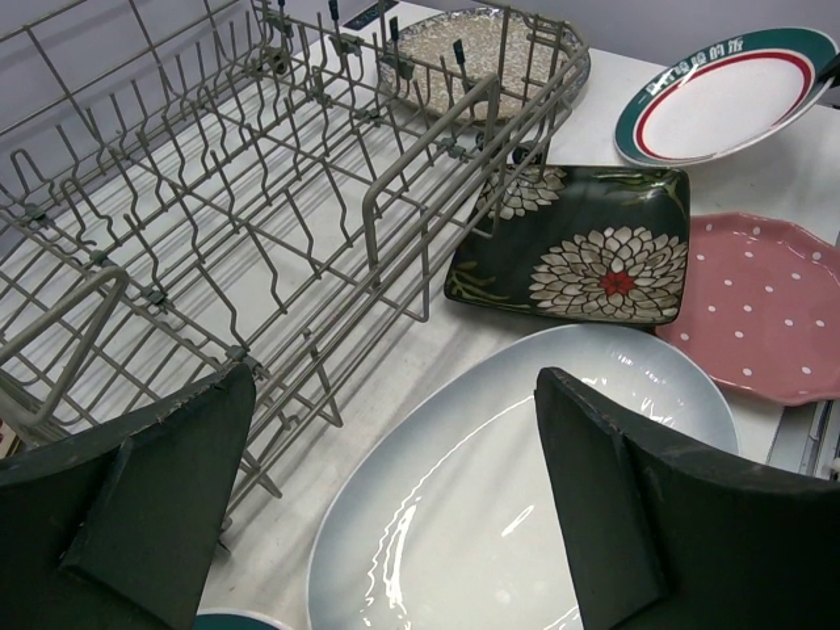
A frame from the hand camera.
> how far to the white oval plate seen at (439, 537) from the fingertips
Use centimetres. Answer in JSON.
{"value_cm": 23.7}
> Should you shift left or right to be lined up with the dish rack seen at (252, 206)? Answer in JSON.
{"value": "left"}
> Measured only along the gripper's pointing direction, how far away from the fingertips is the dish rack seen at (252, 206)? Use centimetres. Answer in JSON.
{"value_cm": 35.2}
